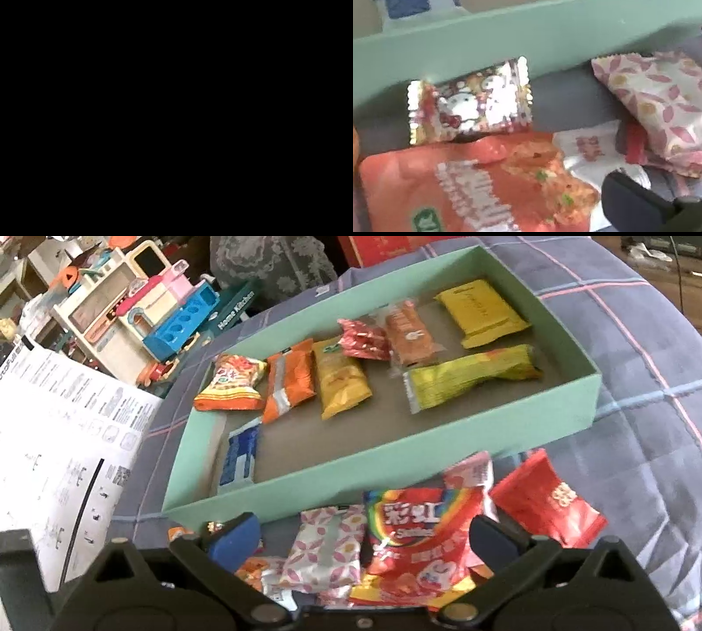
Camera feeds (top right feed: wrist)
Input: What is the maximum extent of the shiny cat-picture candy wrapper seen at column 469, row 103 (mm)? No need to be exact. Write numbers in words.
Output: Fifty-six millimetres
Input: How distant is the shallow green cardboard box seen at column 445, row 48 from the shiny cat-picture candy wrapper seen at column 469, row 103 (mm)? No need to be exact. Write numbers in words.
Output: Twenty-seven millimetres
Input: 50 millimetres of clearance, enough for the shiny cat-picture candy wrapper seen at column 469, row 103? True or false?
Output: True
